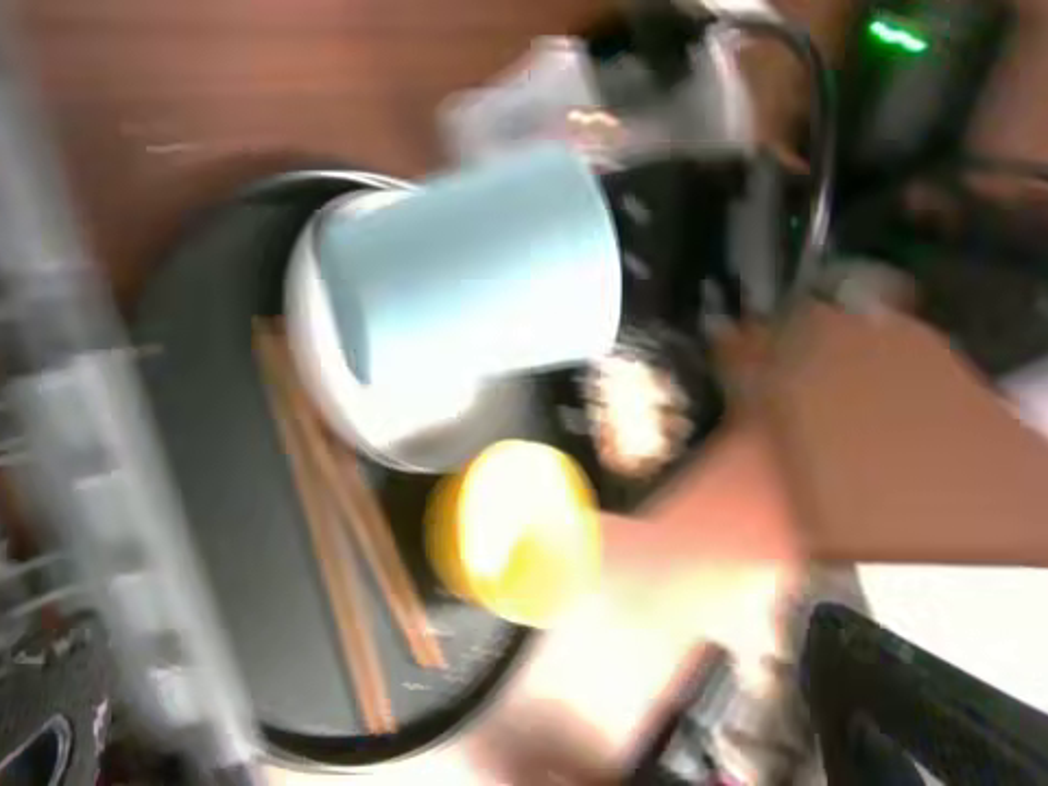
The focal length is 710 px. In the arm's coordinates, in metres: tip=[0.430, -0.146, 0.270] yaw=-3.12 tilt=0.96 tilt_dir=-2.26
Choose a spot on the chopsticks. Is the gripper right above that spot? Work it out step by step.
Chopsticks: pixel (335, 544)
Spot straight below the gripper: (9, 576)
Error right in the picture ≈ 0.167 m
Error up in the picture ≈ 0.015 m
Picture right, in the arm's axes = (cos(yaw), sin(yaw)) = (cos(-3.12), sin(-3.12)) = (-1.000, -0.022)
Picture up, in the arm's axes = (-sin(yaw), cos(yaw)) = (0.022, -1.000)
Move = error right * picture right + error up * picture up = 0.167 * (-1.000, -0.022) + 0.015 * (0.022, -1.000) = (-0.167, -0.019) m
Goal = tip + move = (0.430, -0.146) + (-0.167, -0.019) = (0.263, -0.165) m
Distance to move = sqrt((-0.167)^2 + (-0.019)^2) = 0.168 m
Lined up (within 0.02 m)? 0.168 >= 0.02, so no
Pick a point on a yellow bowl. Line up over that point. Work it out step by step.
Yellow bowl: pixel (511, 525)
Spot straight below the gripper: (9, 576)
Error right in the picture ≈ 0.316 m
Error up in the picture ≈ 0.031 m
Picture right, in the arm's axes = (cos(yaw), sin(yaw)) = (cos(-3.12), sin(-3.12)) = (-1.000, -0.022)
Picture up, in the arm's axes = (-sin(yaw), cos(yaw)) = (0.022, -1.000)
Move = error right * picture right + error up * picture up = 0.316 * (-1.000, -0.022) + 0.031 * (0.022, -1.000) = (-0.315, -0.038) m
Goal = tip + move = (0.430, -0.146) + (-0.315, -0.038) = (0.115, -0.184) m
Distance to move = sqrt((-0.315)^2 + (-0.038)^2) = 0.317 m
Lined up to begin with (within 0.02 m)? 0.317 >= 0.02, so no
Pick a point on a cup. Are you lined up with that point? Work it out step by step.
Cup: pixel (461, 295)
Spot straight below the gripper: (9, 576)
Error right in the picture ≈ 0.069 m
Error up in the picture ≈ 0.088 m
Picture right, in the arm's axes = (cos(yaw), sin(yaw)) = (cos(-3.12), sin(-3.12)) = (-1.000, -0.022)
Picture up, in the arm's axes = (-sin(yaw), cos(yaw)) = (0.022, -1.000)
Move = error right * picture right + error up * picture up = 0.069 * (-1.000, -0.022) + 0.088 * (0.022, -1.000) = (-0.067, -0.090) m
Goal = tip + move = (0.430, -0.146) + (-0.067, -0.090) = (0.363, -0.236) m
Distance to move = sqrt((-0.067)^2 + (-0.090)^2) = 0.112 m
Lined up (within 0.02 m)? 0.112 >= 0.02, so no
